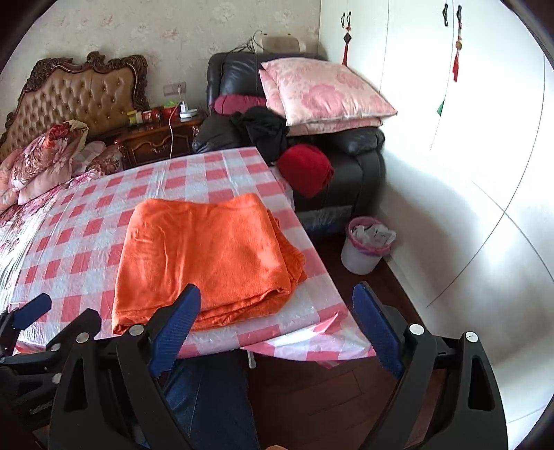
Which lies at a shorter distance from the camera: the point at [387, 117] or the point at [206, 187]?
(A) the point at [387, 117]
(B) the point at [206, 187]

B

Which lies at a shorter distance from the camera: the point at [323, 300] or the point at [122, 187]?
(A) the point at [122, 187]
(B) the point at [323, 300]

B

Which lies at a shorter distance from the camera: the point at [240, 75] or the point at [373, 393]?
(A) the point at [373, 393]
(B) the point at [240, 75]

A

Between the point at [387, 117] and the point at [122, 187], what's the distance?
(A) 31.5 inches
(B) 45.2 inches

B

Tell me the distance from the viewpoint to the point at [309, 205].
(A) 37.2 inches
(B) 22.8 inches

A

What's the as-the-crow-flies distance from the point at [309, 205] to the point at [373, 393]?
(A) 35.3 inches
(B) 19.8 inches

A

